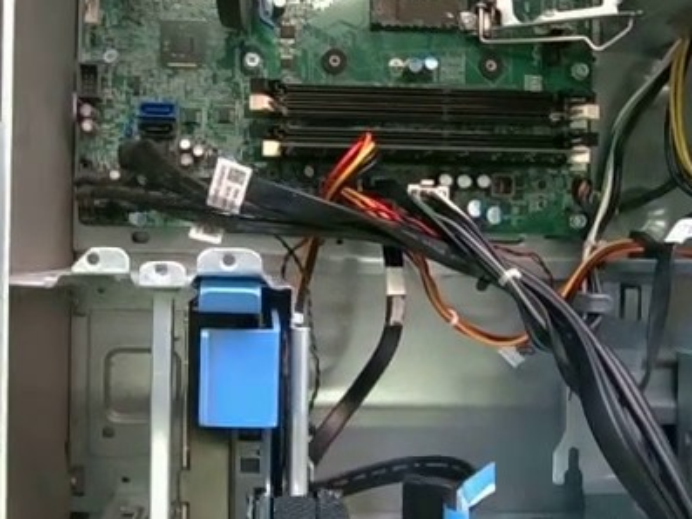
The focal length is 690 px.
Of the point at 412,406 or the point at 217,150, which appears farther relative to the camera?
the point at 412,406

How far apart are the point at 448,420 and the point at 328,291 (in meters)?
0.089

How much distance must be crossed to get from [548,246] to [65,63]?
0.791ft

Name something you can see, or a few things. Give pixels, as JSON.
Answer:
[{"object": "blue-tabbed cable", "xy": [448, 500]}]

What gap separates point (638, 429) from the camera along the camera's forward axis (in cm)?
25.0

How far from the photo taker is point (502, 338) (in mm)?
333

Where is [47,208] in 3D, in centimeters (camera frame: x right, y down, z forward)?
(-12.3, -2.1, 27.4)

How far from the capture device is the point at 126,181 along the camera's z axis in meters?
0.275

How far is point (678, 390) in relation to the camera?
1.156 ft

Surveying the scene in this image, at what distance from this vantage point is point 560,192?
0.343 meters

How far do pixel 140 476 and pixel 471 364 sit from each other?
172 mm

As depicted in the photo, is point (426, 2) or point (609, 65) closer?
point (426, 2)

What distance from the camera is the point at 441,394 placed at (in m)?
0.352

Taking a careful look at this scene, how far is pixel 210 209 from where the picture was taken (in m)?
0.259

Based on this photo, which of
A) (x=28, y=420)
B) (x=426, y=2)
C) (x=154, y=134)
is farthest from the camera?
(x=426, y=2)

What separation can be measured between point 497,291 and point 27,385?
224 millimetres

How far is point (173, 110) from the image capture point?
1.016 feet

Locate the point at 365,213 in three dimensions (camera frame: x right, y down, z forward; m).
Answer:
(0.007, -0.017, 0.261)
